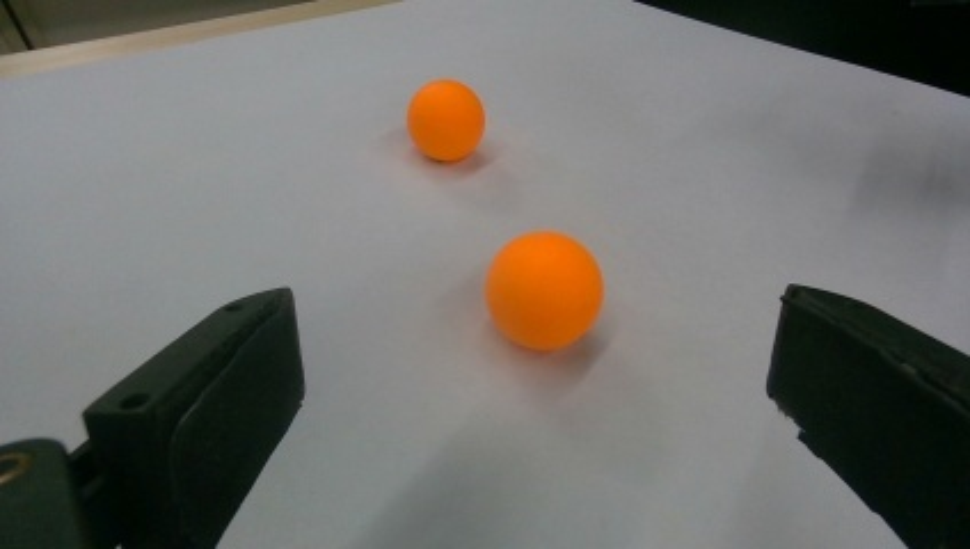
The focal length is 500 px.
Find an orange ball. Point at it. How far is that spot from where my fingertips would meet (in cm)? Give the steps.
Where the fingertips would meet: at (527, 307), depth ≈ 11.4 cm
Orange ball: at (543, 282), depth ≈ 15.3 cm
Ahead = object depth - fingertip depth = 15.3 - 11.4 = 3.9 cm
Right of the fingertips ≈ 0.8 cm
Down from the fingertips ≈ -0.5 cm
Total distance = √(ahead² + right² + down²) = √(3.9² + 0.8² + (-0.5)²) = 4.0 cm
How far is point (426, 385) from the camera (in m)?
0.17
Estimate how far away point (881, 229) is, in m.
0.26
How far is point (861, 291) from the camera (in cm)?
21.8
